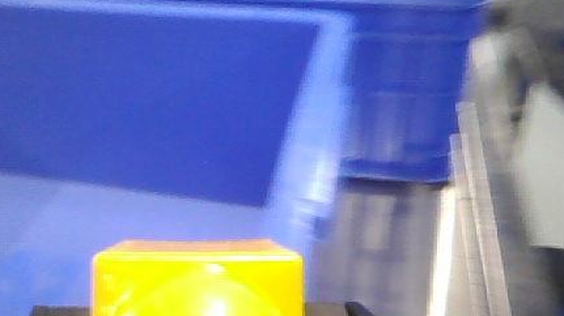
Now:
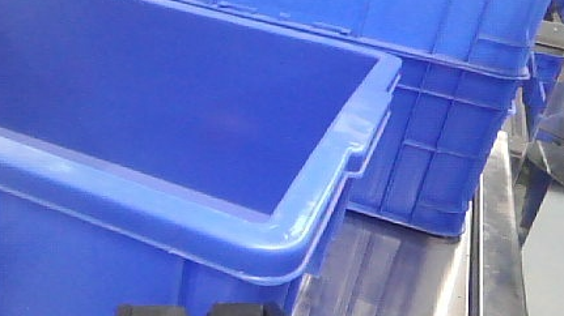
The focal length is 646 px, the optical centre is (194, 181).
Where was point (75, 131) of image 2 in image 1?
[14, 158]
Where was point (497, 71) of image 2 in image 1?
[456, 0]
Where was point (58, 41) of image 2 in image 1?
out of view
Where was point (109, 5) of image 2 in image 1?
[9, 19]
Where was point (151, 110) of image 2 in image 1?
[88, 123]
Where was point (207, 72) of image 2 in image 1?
[137, 72]
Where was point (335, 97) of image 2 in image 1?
[284, 73]
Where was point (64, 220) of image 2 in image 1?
out of view
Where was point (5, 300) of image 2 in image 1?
out of view
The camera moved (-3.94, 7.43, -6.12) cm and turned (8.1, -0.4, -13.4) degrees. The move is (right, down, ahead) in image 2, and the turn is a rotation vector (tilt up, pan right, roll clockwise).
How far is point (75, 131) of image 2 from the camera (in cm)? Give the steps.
Match in image 1: (14, 158)
Lens distortion: small
Corrected for the turn = (14, 158) rotated by (-8.1, 0.4, 13.4) degrees = (18, 208)
Shift in y = 208 - 131 = 77 px
Pixels from centre = 208 - 181 = 27 px
Depth = (focal length * move down - pixels from centre * move ahead) / shift = (646 * 7.43 - 27 * (-6.12)) / 77 = (4799.78 - (-165.24)) / 77 = 4965.02 / 77 = 64.5 cm
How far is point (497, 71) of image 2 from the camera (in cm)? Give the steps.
Match in image 1: (456, 0)
Lens distortion: small
Corrected for the turn = (456, 0) rotated by (-8.1, 0.4, 13.4) degrees = (479, 158)
Shift in y = 158 - 71 = 87 px
Pixels from centre = 158 - 181 = -23 px
Depth = (focal length * move down - pixels from centre * move ahead) / shift = (646 * 7.43 - (-23) * (-6.12)) / 87 = (4799.78 - 140.76) / 87 = 4659.02 / 87 = 53.6 cm
